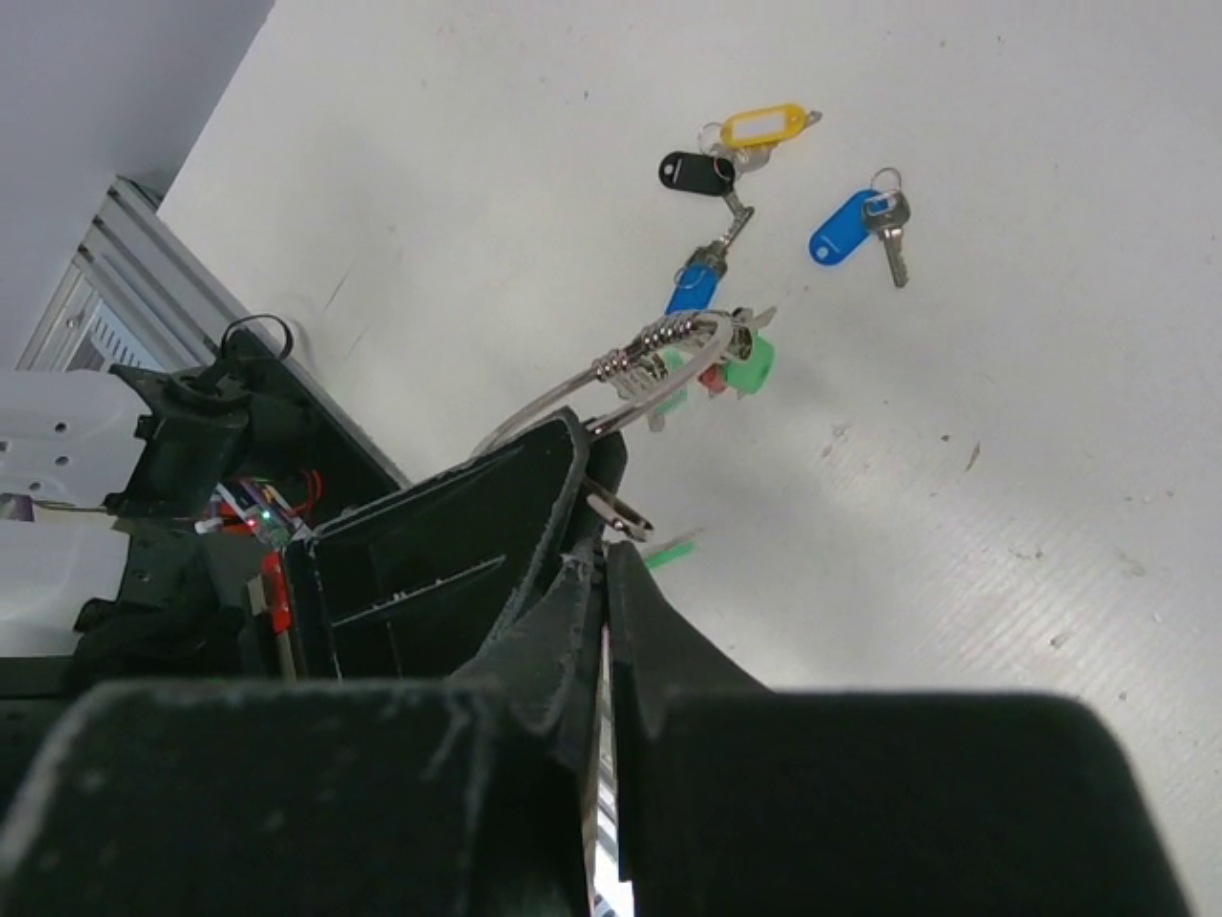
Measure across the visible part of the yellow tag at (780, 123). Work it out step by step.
Actual size ≈ 5.6 cm
Edges: (720, 135), (817, 116)
Apparent size = sqrt((817 - 720)^2 + (135 - 116)^2) = 99 px
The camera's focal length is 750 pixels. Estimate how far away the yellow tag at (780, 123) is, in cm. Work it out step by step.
Depth = focal length * actual size / apparent size = 750 * 5.6 / 99 = 42.4 cm
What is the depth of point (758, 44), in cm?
43.2
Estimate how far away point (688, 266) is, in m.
0.441
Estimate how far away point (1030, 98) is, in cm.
37.8
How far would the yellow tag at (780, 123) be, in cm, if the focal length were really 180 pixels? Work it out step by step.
Depth = focal length * actual size / apparent size = 180 * 5.6 / 99 = 10.2 cm
